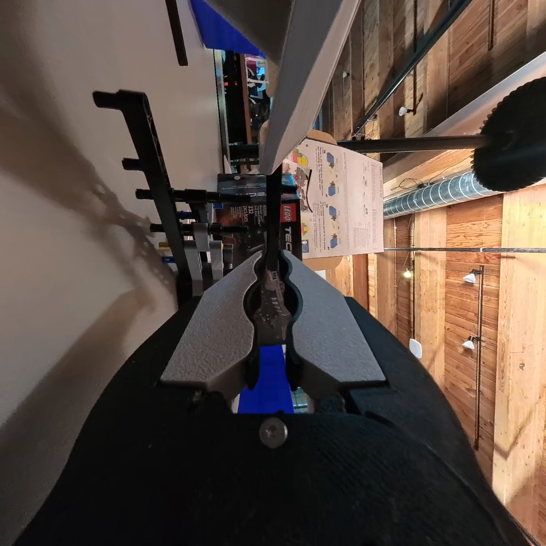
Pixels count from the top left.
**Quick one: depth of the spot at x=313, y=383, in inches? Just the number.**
2.7

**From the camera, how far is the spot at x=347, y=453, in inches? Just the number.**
1.8

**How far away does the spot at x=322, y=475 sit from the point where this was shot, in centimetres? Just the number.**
4.4

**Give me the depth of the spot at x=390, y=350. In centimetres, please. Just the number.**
7.2

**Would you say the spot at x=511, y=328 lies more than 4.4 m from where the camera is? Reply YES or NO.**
NO

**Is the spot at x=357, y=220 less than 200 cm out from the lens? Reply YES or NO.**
YES

